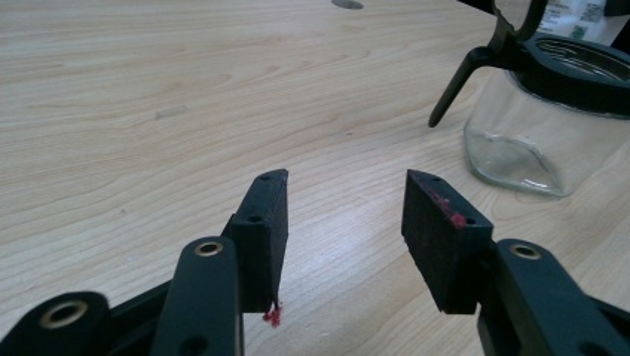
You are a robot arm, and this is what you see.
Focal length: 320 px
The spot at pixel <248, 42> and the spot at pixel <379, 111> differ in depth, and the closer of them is the spot at pixel <379, 111>.
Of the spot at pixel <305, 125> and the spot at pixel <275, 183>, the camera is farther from the spot at pixel <305, 125>.
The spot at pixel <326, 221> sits 18.0 cm from the camera.
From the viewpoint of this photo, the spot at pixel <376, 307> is 14.7 cm away.
